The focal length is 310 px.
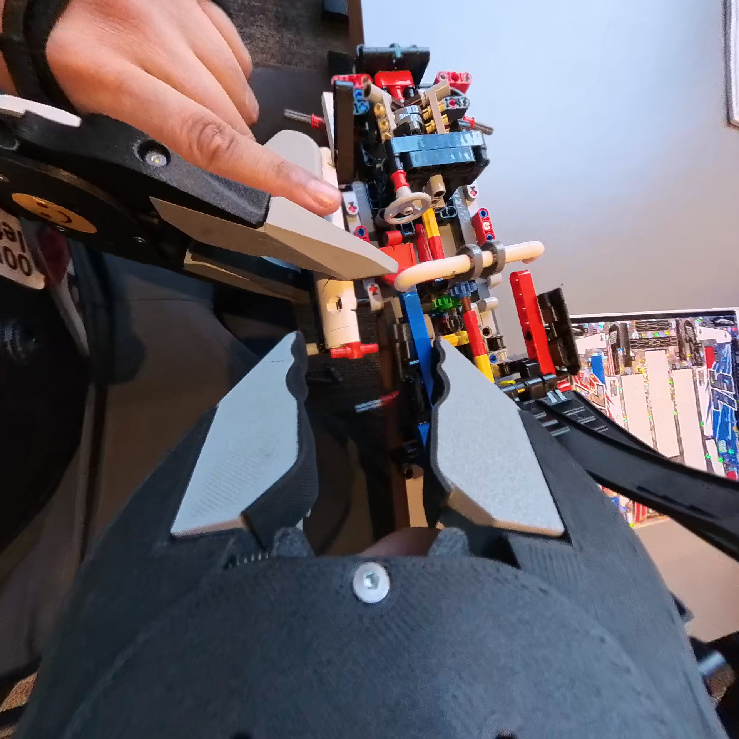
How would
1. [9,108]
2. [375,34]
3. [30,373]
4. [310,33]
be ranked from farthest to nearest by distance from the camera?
[310,33] > [375,34] > [30,373] > [9,108]

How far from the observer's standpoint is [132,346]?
248mm

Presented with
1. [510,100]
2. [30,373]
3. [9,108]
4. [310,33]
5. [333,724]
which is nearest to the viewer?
[333,724]

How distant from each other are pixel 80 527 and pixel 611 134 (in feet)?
1.672

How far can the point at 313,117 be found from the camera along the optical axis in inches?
6.78

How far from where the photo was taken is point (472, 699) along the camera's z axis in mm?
39

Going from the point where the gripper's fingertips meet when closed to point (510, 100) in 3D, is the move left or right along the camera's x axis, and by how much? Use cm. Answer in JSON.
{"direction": "right", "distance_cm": 10.4}

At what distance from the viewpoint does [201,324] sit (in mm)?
272

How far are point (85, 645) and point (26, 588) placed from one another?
292mm

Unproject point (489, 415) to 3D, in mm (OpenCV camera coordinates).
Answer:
(35, 13, 90)

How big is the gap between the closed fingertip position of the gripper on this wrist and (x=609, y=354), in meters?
0.199

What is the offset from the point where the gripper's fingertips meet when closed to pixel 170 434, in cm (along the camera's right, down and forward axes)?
(-16.1, 6.7, 9.9)

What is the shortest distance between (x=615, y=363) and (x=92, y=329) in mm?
401

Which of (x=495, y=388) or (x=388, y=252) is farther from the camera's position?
(x=388, y=252)

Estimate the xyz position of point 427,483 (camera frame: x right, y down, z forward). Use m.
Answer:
(0.015, 0.029, 0.079)

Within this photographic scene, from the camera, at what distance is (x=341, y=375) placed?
345mm

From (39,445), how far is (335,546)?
8.61 inches

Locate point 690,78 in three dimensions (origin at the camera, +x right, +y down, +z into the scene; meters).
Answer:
(0.279, -0.254, 0.270)

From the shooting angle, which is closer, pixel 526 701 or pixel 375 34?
pixel 526 701

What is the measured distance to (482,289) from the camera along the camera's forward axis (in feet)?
0.565

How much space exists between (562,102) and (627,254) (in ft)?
0.417

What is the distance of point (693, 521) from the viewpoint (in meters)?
0.086

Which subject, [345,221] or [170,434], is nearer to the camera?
[345,221]

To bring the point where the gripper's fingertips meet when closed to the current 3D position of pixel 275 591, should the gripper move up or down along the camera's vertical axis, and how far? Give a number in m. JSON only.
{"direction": "down", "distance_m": 0.049}

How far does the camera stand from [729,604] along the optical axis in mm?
246

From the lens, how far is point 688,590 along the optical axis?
0.781ft

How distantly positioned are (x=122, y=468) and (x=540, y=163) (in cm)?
39.4
